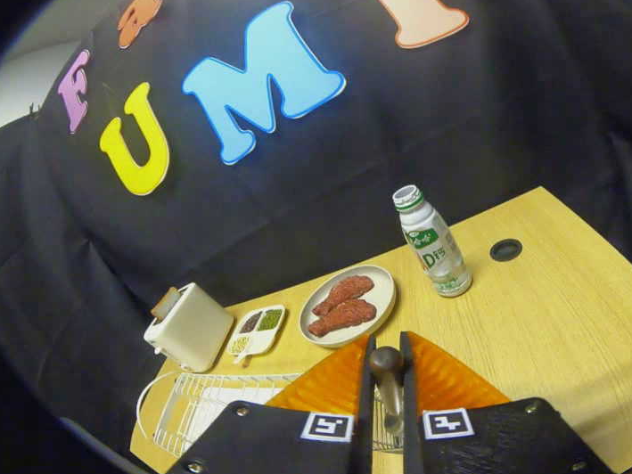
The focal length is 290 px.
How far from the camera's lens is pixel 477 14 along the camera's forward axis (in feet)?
1.134

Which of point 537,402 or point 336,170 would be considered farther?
point 336,170

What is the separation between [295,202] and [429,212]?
37.8 cm

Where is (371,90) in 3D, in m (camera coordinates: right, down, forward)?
(0.093, -0.327, 0.496)

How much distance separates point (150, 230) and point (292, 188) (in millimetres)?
518

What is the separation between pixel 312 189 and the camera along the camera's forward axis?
2.074ft

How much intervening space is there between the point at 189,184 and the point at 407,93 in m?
0.581

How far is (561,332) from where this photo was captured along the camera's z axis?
0.216m

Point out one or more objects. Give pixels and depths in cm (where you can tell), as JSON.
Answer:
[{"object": "white wire dish rack", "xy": [196, 412]}, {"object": "white toaster", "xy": [187, 327], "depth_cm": 60.1}, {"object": "pale plate", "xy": [381, 285], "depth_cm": 51.0}, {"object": "small capped bottle", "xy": [434, 244], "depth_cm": 34.0}, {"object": "basket", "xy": [384, 441]}, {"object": "wooden table", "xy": [577, 352], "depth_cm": 18.3}]

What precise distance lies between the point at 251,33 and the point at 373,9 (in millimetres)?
274

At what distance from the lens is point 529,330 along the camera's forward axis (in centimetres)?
25.0

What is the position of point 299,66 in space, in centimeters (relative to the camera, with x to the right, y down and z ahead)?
(-5.7, -39.9, 51.1)

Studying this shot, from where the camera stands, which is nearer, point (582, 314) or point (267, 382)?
point (582, 314)

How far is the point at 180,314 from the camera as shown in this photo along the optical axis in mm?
603

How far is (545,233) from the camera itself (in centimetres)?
34.5

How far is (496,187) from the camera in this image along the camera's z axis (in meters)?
0.515

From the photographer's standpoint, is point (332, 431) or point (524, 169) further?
point (524, 169)

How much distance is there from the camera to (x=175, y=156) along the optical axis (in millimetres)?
683
